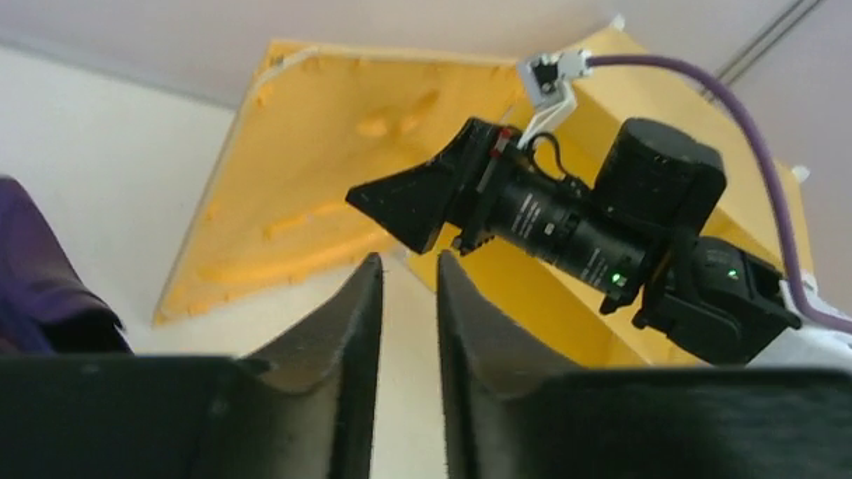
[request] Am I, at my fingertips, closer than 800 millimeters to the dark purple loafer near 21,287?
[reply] Yes
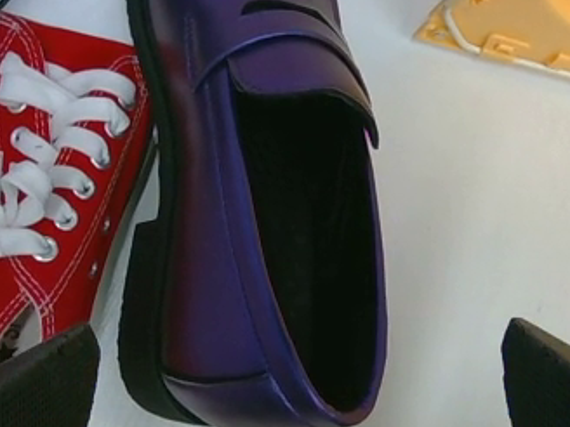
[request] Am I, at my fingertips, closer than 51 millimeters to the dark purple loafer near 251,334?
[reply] No
